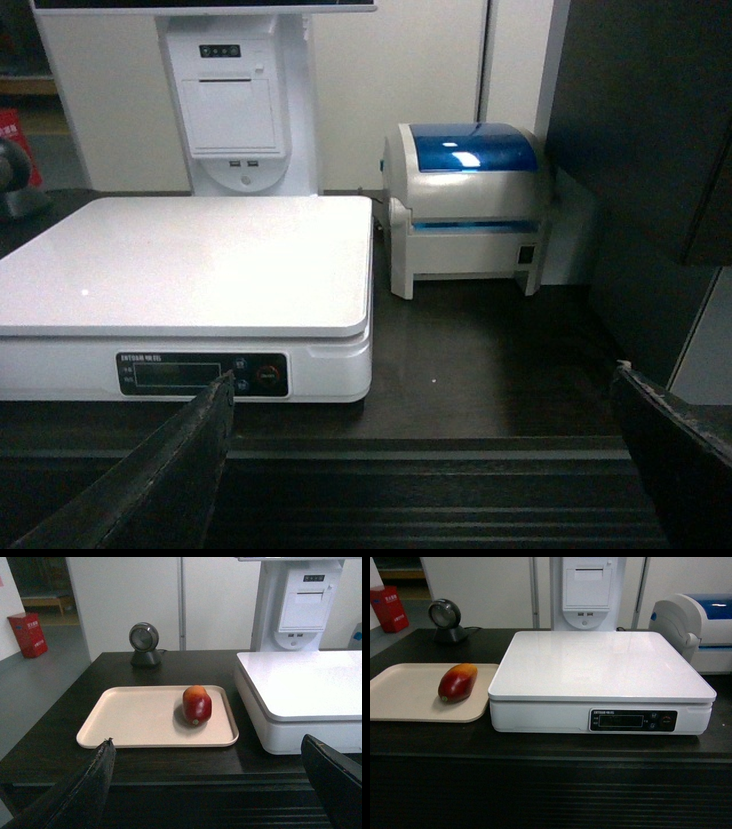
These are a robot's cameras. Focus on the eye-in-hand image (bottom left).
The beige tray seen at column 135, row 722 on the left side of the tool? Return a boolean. true
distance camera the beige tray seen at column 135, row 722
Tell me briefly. Estimated at 47.4 cm.
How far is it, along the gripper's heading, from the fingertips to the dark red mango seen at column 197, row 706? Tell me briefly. About 29.0 cm along the axis.
